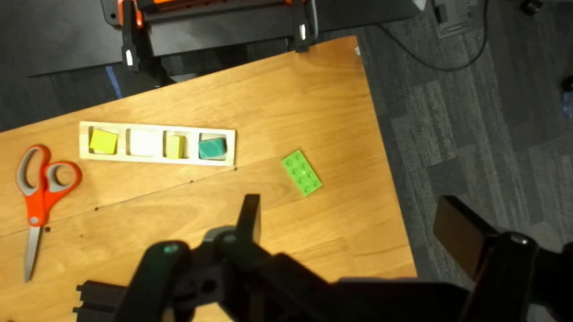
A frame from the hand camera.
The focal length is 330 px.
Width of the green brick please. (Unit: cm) 3.4 cm
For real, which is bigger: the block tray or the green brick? the block tray
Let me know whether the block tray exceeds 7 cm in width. no
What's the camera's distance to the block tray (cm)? 47.5 cm
